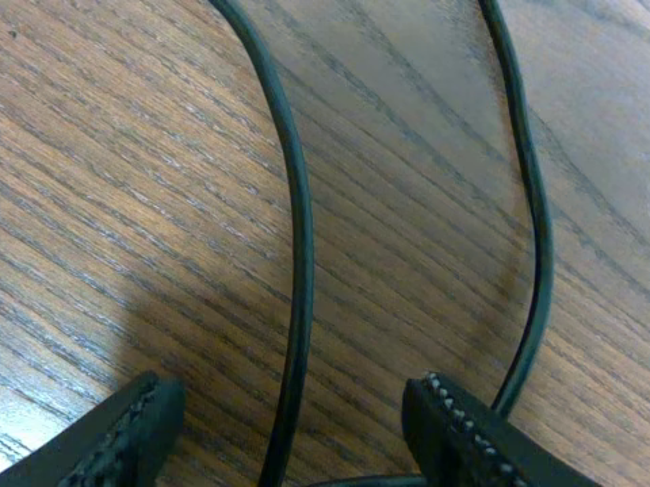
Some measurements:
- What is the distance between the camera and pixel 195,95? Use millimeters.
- Looks like 110 millimeters.
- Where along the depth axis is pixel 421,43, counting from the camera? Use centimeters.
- Roughly 13.2 centimeters from the viewpoint.
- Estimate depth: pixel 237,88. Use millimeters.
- Roughly 113 millimeters from the viewpoint.
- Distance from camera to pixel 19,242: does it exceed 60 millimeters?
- Yes.
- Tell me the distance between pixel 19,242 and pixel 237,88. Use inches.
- Roughly 2.5 inches in a straight line.
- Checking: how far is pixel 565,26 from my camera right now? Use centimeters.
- It's 15.0 centimeters away.
